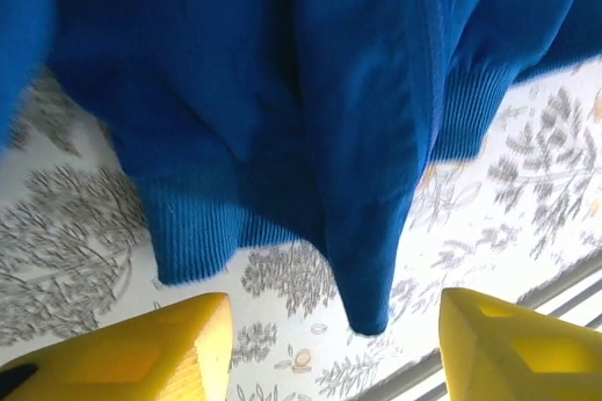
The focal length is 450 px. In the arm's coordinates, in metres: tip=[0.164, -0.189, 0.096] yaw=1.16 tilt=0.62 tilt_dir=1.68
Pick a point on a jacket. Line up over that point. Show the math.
Jacket: at (303, 42)
Spot straight below the gripper: (226, 224)
Error right in the image ≈ 0.012 m
Error up in the image ≈ 0.058 m
Image right, in the arm's axes = (cos(yaw), sin(yaw)) = (cos(1.16), sin(1.16)) = (0.399, 0.917)
Image up, in the arm's axes = (-sin(yaw), cos(yaw)) = (-0.917, 0.399)
Move = error right * image right + error up * image up = 0.012 * (0.399, 0.917) + 0.058 * (-0.917, 0.399) = (-0.048, 0.034) m
New position = tip + move = (0.164, -0.189) + (-0.048, 0.034) = (0.116, -0.155) m
Distance to move = sqrt((-0.048)^2 + 0.034^2) = 0.059 m
Lined up before moving (within 0.02 m)? 0.059 >= 0.02, so no
